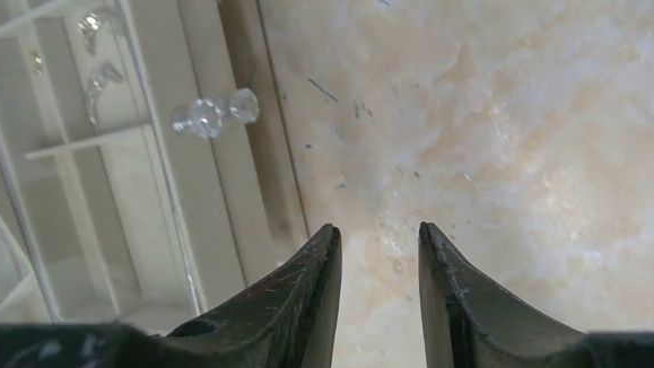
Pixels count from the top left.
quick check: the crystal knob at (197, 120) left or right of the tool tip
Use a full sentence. With the gripper as reference, the crystal knob at (197, 120) sits to the left.
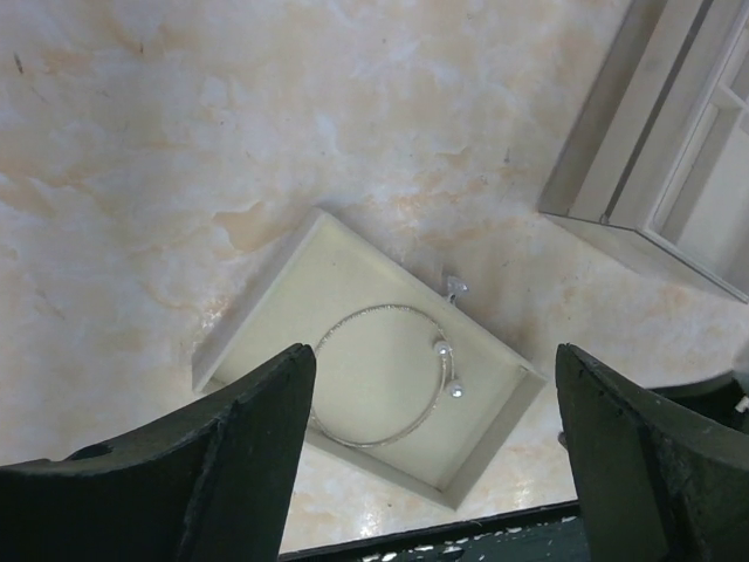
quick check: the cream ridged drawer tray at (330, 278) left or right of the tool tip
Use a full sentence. With the gripper as reference, the cream ridged drawer tray at (330, 278) sits to the left.
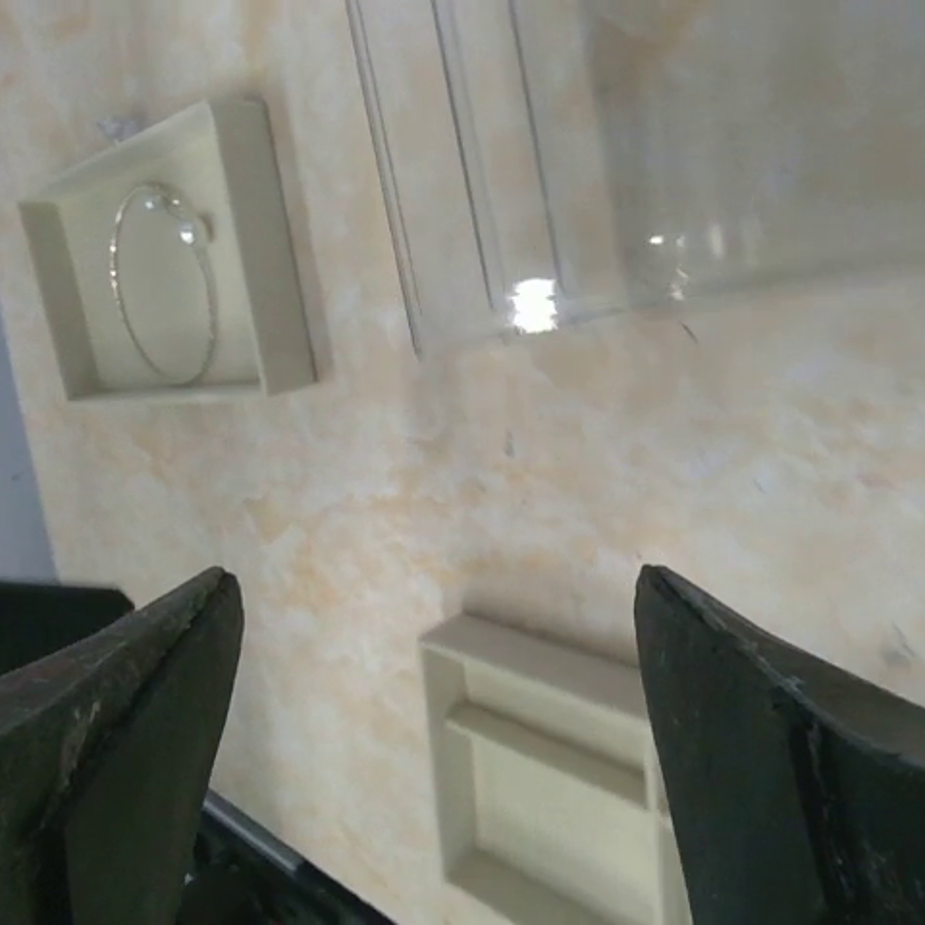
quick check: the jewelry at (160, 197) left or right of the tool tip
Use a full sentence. With the gripper as reference, the jewelry at (160, 197) sits to the left.
